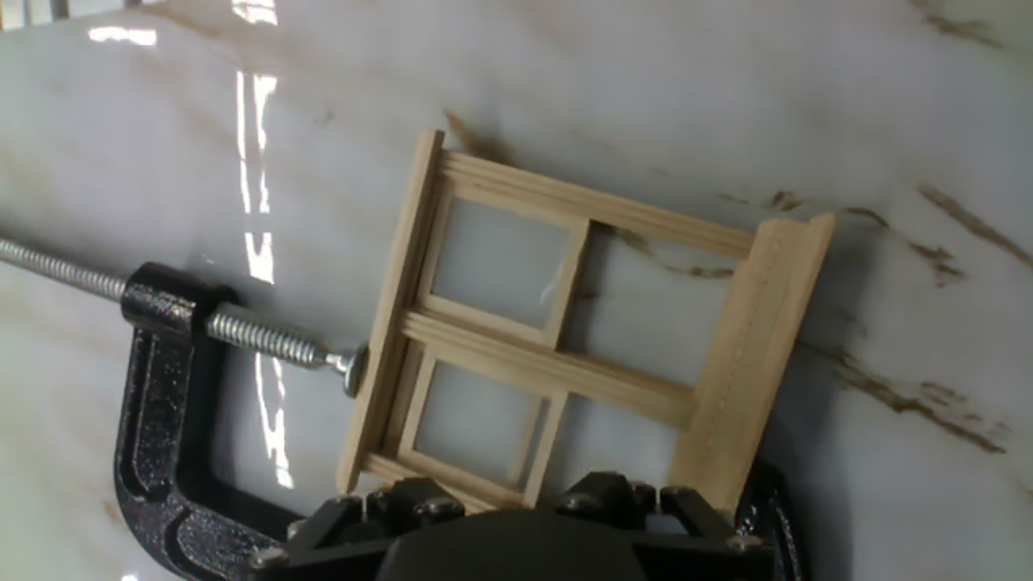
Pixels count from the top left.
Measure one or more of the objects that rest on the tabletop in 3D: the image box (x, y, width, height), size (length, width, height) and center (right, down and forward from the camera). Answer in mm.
wooden window frame: [337, 131, 499, 381]; [150, 139, 24]; [17, 26, 271] mm

